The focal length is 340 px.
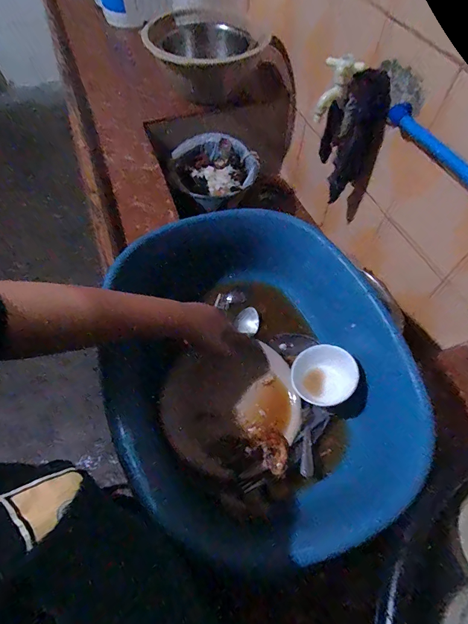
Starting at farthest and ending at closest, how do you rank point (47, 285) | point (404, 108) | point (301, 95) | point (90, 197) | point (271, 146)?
1. point (271, 146)
2. point (301, 95)
3. point (90, 197)
4. point (404, 108)
5. point (47, 285)

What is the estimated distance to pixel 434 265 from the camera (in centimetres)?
70.3

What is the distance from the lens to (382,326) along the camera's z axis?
525 millimetres

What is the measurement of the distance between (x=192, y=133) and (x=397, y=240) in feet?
2.222

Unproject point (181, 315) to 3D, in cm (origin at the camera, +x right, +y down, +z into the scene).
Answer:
(-7.1, 0.5, 46.5)

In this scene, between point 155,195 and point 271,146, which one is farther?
point 271,146

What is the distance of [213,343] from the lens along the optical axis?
1.670ft

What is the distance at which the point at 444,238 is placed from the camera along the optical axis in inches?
26.46

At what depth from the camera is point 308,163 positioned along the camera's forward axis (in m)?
1.101

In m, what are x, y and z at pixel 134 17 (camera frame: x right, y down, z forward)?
(-0.386, -1.136, 1.319)

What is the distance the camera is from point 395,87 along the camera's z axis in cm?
65.0

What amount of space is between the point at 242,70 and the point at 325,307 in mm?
769

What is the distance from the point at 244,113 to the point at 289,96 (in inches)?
5.57

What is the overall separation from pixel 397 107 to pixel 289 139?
522 millimetres

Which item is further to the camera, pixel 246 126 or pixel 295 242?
pixel 246 126

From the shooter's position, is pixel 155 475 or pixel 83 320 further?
pixel 155 475

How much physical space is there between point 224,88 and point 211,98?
0.042 m

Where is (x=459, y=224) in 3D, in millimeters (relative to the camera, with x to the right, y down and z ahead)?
(420, -162, 636)

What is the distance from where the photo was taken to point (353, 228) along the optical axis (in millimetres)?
918

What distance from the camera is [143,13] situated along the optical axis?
4.288ft

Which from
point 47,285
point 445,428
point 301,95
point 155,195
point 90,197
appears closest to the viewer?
point 47,285

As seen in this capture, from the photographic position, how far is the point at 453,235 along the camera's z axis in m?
0.652

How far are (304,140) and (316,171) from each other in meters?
0.105
